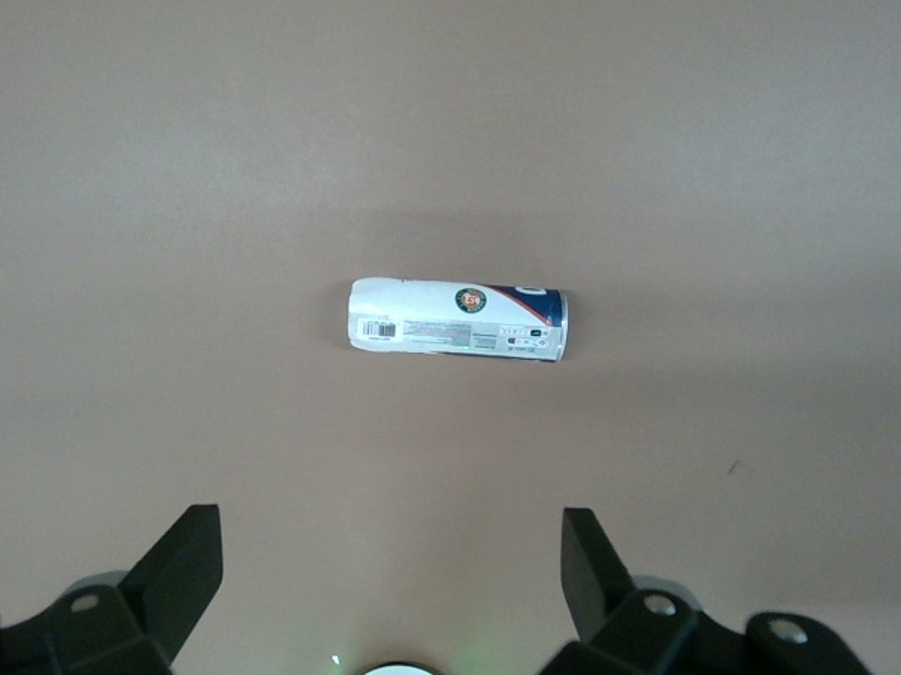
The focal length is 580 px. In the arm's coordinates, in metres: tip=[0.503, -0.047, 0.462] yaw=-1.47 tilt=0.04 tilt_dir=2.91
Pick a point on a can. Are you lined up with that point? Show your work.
Can: at (398, 315)
Going straight down, the gripper lands at: (422, 335)
Offset right in the picture: about -0.023 m
Offset up in the picture: about 0.019 m
Picture right, in the arm's axes = (cos(yaw), sin(yaw)) = (cos(-1.47), sin(-1.47)) = (0.101, -0.995)
Picture up, in the arm's axes = (-sin(yaw), cos(yaw)) = (0.995, 0.101)
Move = offset right * picture right + offset up * picture up = -0.023 * (0.101, -0.995) + 0.019 * (0.995, 0.101) = (0.017, 0.025) m
Goal = tip + move = (0.503, -0.047) + (0.017, 0.025) = (0.520, -0.022) m
Length of the move = sqrt(0.017^2 + 0.025^2) = 0.030 m
Lined up (within 0.02 m)? 0.030 >= 0.02, so no
